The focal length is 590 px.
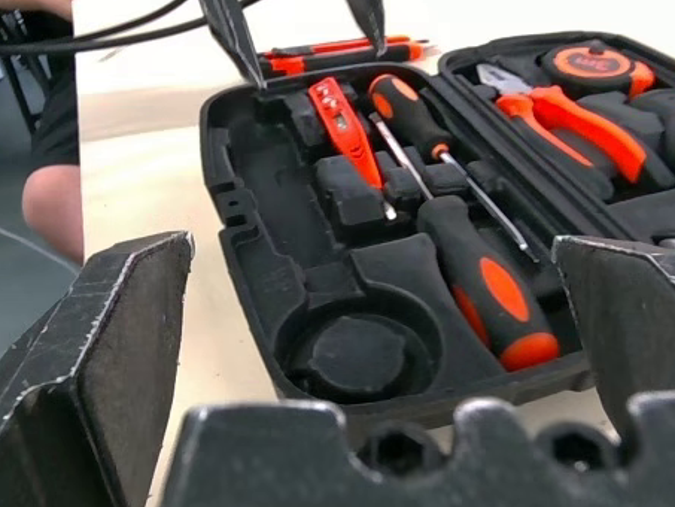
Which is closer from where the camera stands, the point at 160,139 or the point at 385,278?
the point at 385,278

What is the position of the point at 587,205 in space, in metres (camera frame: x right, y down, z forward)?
(0.108, -0.021, 0.252)

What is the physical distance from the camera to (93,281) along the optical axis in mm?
72

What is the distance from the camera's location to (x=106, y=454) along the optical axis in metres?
0.063

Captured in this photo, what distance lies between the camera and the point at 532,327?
0.676ft

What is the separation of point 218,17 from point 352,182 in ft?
0.320

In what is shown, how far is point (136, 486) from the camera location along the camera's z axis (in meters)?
0.070

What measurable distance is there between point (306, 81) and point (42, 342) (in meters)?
0.320

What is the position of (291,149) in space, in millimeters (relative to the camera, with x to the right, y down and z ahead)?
(-26, -60, 336)

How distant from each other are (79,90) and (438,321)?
35.1cm

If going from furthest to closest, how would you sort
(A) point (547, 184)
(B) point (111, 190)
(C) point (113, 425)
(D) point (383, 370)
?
1. (B) point (111, 190)
2. (A) point (547, 184)
3. (D) point (383, 370)
4. (C) point (113, 425)

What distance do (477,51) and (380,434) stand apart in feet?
1.232

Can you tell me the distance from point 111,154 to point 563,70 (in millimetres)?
282

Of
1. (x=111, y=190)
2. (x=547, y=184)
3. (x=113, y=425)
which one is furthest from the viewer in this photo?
(x=111, y=190)

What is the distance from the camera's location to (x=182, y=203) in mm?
316

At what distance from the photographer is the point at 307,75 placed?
360mm

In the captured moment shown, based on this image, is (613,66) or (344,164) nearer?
(344,164)

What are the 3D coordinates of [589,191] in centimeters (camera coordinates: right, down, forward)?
(11.2, -2.8, 26.0)

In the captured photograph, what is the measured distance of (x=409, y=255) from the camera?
9.33 inches

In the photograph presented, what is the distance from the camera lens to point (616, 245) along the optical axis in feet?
0.285

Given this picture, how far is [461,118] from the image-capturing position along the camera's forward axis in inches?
12.66

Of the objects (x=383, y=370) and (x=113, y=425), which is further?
(x=383, y=370)
